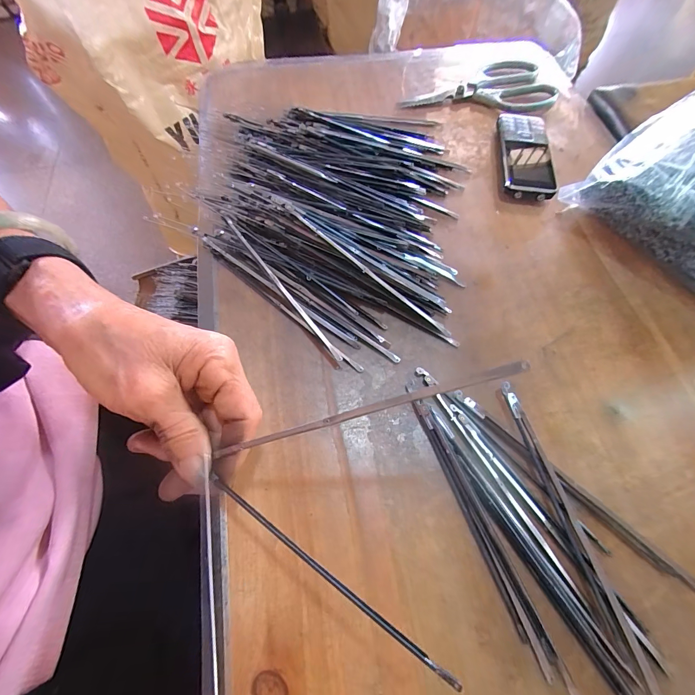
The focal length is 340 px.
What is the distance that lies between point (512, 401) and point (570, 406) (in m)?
0.052

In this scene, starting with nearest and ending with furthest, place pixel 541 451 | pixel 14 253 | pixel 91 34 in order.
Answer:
pixel 14 253
pixel 541 451
pixel 91 34

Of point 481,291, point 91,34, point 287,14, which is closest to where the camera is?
point 481,291

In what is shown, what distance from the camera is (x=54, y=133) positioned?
175.1 cm

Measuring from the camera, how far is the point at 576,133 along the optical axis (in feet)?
1.309

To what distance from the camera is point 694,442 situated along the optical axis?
9.99 inches

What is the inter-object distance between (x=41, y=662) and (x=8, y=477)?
124 mm

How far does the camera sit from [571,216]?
1.138 ft

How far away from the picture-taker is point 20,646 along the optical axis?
0.211 m

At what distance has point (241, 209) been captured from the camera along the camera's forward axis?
12.52 inches

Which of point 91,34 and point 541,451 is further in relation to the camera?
point 91,34

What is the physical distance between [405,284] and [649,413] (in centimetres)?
21.7

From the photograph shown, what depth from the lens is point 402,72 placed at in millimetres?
426

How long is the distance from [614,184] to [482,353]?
7.85 inches

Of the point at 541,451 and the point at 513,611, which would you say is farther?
the point at 541,451

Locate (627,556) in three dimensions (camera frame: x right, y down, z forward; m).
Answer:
(0.184, 0.138, 0.221)

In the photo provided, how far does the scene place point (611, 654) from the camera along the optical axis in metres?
0.195

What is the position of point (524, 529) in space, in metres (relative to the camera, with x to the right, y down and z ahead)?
(0.119, 0.122, 0.226)

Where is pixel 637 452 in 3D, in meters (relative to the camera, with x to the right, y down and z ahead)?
(0.215, 0.078, 0.249)

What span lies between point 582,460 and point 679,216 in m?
0.221

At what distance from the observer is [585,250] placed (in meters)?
0.332

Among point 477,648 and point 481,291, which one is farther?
point 481,291

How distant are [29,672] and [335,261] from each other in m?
0.354
